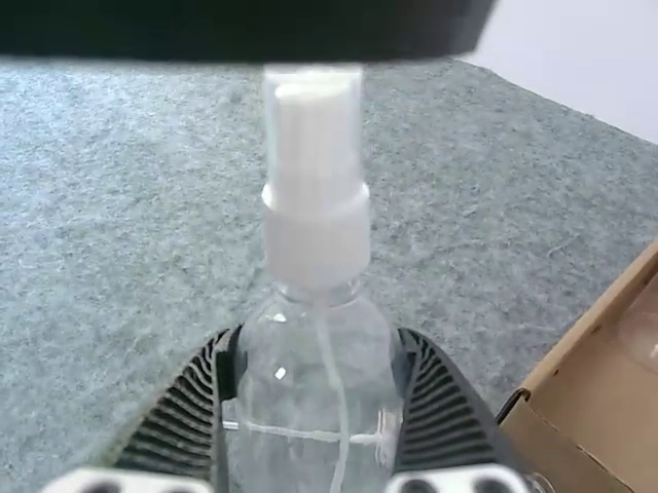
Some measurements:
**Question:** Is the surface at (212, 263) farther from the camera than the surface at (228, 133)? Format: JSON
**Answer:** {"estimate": false}

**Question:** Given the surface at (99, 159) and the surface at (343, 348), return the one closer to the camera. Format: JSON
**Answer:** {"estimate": "surface at (343, 348)"}

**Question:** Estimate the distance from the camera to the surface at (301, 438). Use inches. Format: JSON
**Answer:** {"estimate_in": 4.8}

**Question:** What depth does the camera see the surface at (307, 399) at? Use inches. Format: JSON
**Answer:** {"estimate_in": 4.7}

